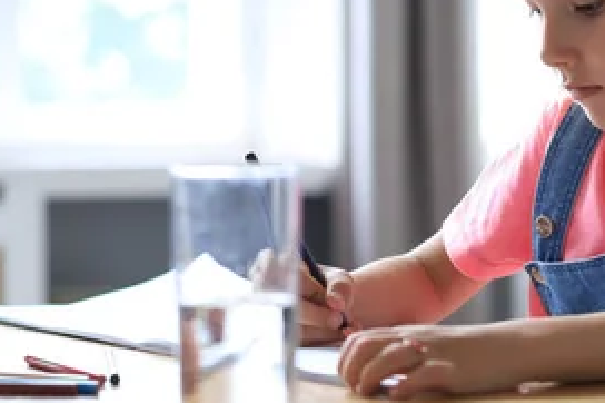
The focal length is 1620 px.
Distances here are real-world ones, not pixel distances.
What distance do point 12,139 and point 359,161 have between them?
0.74 meters

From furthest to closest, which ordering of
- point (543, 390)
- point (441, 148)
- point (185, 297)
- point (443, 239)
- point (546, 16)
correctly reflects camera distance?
point (441, 148) → point (443, 239) → point (546, 16) → point (543, 390) → point (185, 297)

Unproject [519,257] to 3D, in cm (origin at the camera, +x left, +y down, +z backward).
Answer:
(-17, 4, -130)

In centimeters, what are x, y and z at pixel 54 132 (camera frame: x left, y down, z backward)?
(51, -14, -330)

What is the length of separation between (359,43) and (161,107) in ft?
1.95

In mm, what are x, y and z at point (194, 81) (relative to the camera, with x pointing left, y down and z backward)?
(226, -252, -3390)

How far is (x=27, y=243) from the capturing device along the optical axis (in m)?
2.97

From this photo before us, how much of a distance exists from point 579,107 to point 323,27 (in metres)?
1.89

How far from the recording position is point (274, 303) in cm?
73

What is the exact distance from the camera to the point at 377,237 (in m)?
2.93

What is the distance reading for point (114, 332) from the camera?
1.15 meters

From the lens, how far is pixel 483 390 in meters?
0.89

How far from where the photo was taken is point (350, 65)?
3.00 metres

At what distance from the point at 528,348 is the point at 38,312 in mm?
500

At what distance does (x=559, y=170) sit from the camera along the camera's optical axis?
125 cm

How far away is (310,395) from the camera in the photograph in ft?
2.95

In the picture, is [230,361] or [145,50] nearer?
[230,361]

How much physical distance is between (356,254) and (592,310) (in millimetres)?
1886

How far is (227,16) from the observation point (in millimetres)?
3358

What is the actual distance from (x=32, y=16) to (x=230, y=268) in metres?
2.64

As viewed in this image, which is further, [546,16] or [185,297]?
[546,16]

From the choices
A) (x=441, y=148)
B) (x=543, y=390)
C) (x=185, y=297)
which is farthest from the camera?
(x=441, y=148)

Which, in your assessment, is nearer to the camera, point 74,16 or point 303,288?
point 303,288
